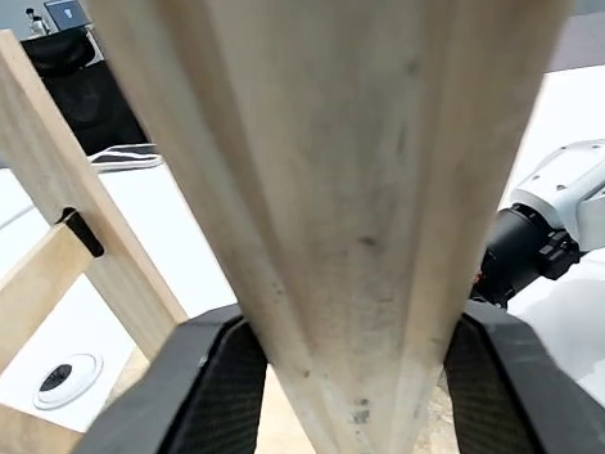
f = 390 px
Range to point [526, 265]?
About 0.21 meters.
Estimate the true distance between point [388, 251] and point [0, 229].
About 0.71 meters.
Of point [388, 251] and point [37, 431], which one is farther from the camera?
Point [37, 431].
